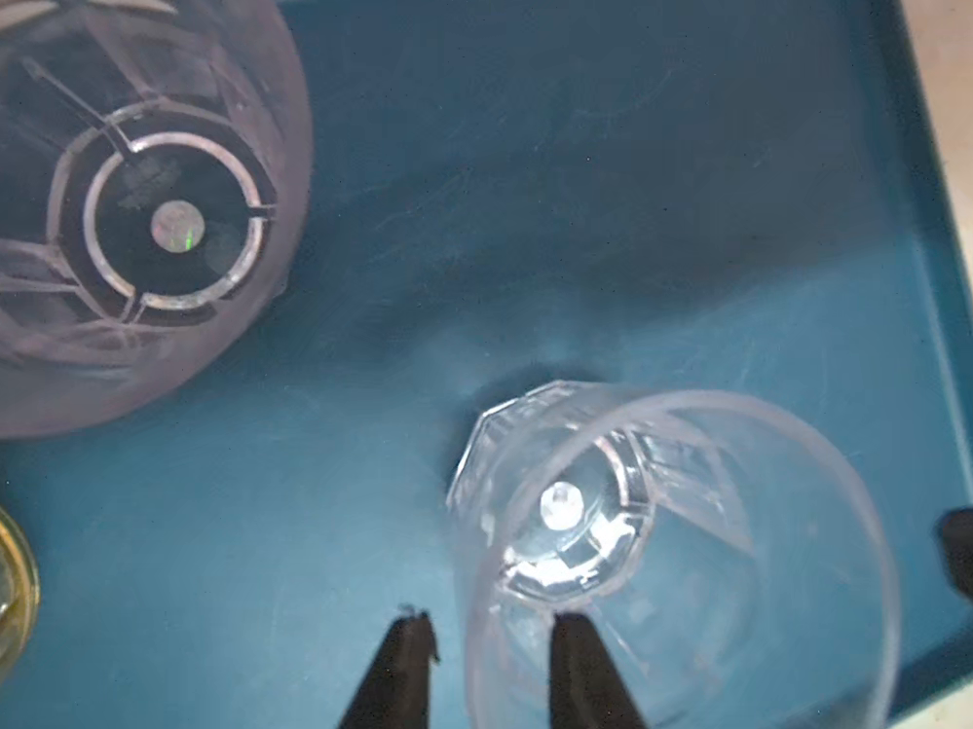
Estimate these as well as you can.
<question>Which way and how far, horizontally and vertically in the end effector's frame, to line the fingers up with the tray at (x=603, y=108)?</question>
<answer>You'd move 1.5in to the right and 1.5in up.</answer>
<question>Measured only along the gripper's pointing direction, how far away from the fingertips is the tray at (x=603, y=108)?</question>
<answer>6.1in ahead.</answer>
